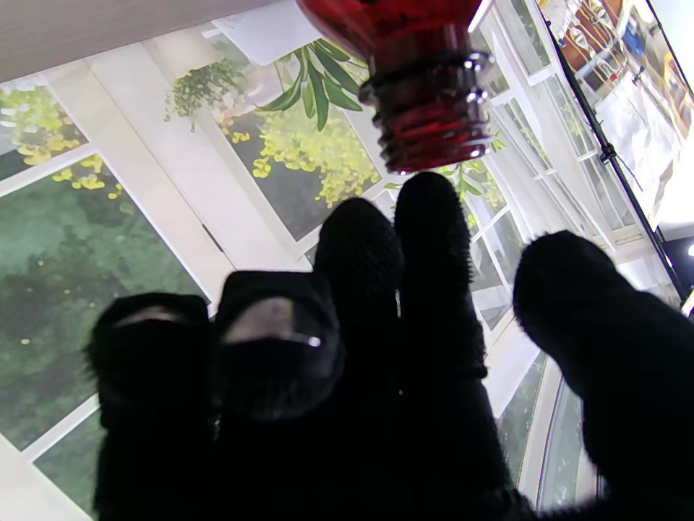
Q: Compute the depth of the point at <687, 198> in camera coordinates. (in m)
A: 3.030 m.
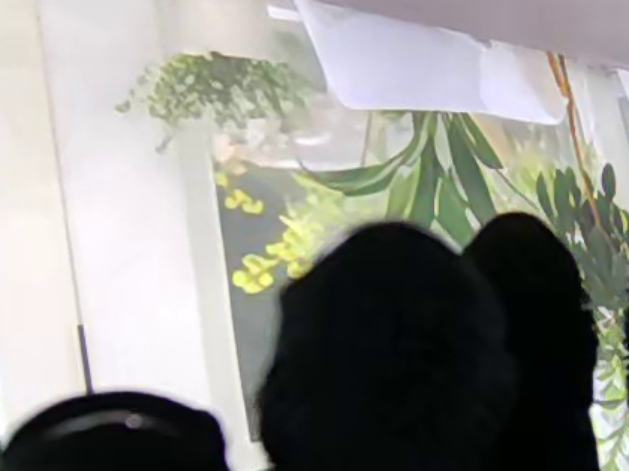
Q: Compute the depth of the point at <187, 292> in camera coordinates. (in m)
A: 0.508 m.
